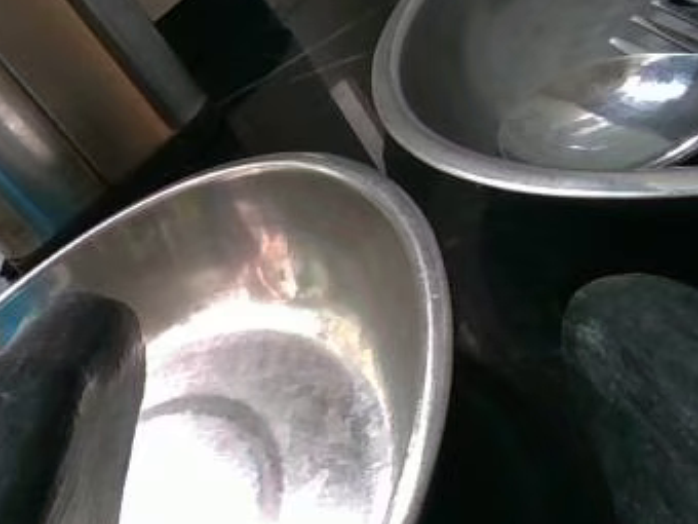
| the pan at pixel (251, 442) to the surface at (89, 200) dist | 16.4 cm |
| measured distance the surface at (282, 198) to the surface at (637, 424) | 10.1 cm |
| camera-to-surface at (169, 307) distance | 19.5 cm |
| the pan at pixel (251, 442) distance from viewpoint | 16.9 cm |
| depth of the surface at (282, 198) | 17.0 cm |
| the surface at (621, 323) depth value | 8.9 cm |
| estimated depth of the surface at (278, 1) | 39.1 cm |
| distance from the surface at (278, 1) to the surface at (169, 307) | 23.7 cm |
